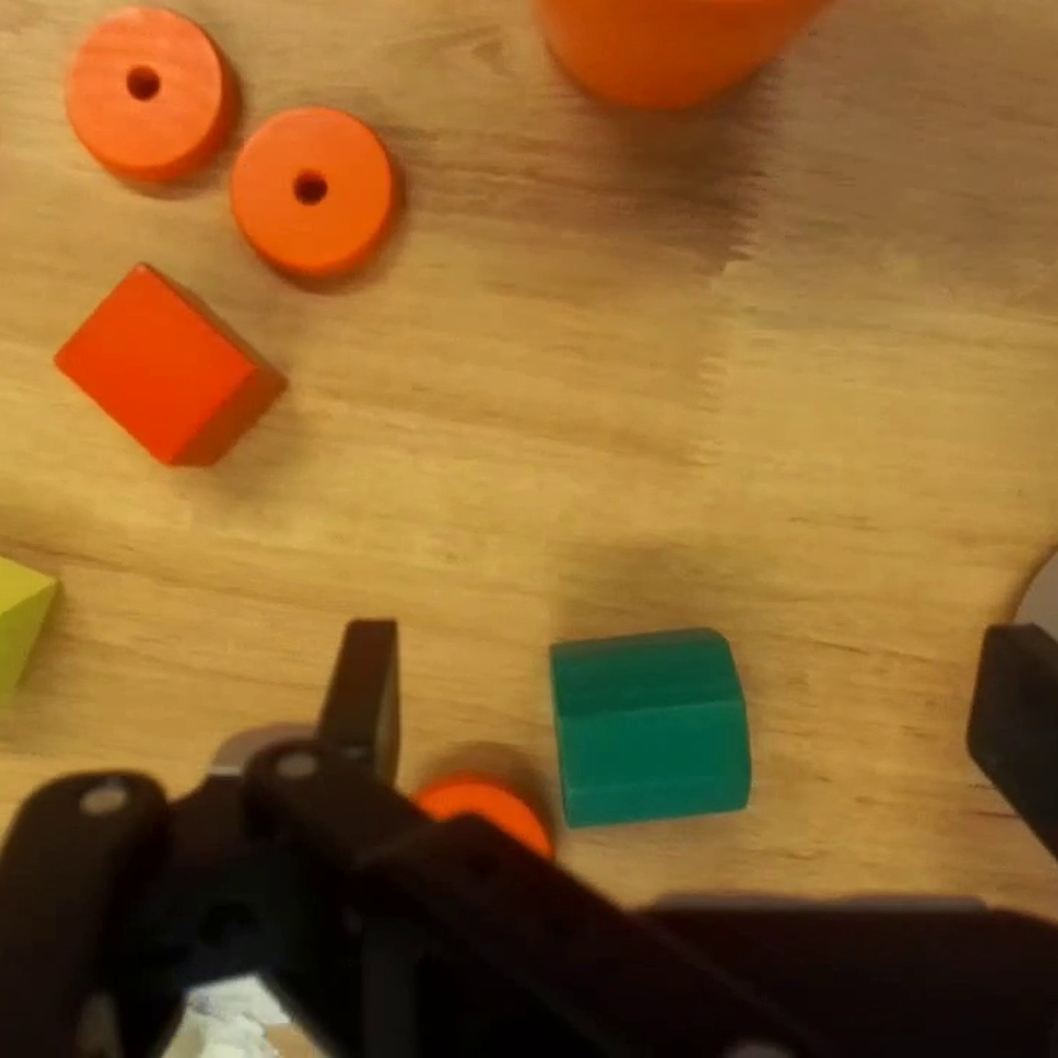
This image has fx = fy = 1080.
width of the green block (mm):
38
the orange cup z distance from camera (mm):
190
